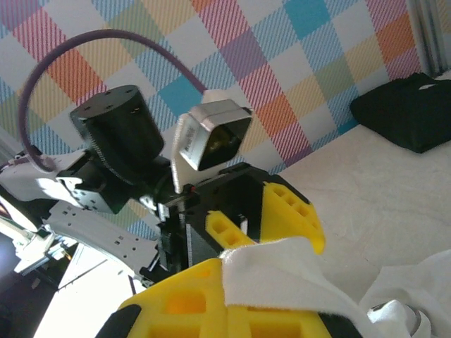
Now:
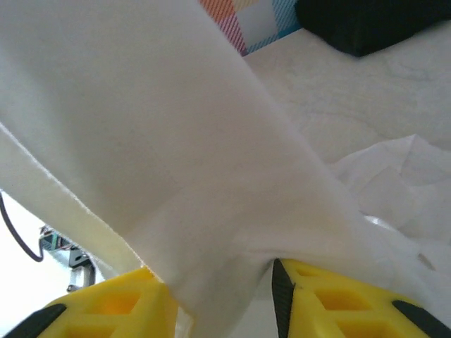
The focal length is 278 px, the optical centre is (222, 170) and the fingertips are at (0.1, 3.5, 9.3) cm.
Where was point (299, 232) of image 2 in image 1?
out of view
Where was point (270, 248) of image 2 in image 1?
out of view
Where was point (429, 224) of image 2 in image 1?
out of view
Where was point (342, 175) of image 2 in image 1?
[425, 281]
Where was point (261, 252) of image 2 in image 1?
out of view
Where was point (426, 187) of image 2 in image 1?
out of view
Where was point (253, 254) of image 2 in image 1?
out of view
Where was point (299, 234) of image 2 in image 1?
out of view
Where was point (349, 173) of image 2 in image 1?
[434, 277]
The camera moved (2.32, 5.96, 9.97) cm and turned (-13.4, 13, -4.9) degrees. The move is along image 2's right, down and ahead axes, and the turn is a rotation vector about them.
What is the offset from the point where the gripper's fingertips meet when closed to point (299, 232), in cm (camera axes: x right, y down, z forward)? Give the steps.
Same point in image 1: out of view, so can't triangulate
Depth by eye ≈ 9.0 cm
Right of the camera = (x − centre x) × depth ÷ focal length = (299 − 222) × 9.0 ÷ 278 = 2.5 cm
Down from the camera = (y − centre y) × depth ÷ focal length = (232 − 170) × 9.0 ÷ 278 = 2.0 cm
Offset = (right, down, depth) − fingertips = (2.5, 2.0, 9.0) − (0.1, 3.5, 9.3) = (2.4, -1.5, -0.3) cm
Is that point where the fingertips would close? maybe
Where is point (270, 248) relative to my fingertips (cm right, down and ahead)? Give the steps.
Same point in image 1: out of view, so can't triangulate
Depth by eye ≈ 8.9 cm
Right of the camera = (x − centre x) × depth ÷ focal length = (270 − 222) × 8.9 ÷ 278 = 1.5 cm
Down from the camera = (y − centre y) × depth ÷ focal length = (248 − 170) × 8.9 ÷ 278 = 2.5 cm
Offset = (right, down, depth) − fingertips = (1.5, 2.5, 8.9) − (0.1, 3.5, 9.3) = (1.4, -1.0, -0.4) cm
Is that point where the fingertips would close? maybe
